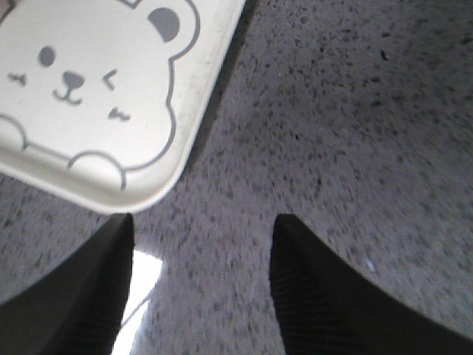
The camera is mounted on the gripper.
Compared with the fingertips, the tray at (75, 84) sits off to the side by 0.063 metres left.
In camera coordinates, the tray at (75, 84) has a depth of 0.205 metres.
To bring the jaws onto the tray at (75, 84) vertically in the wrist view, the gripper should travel 0.023 metres up.
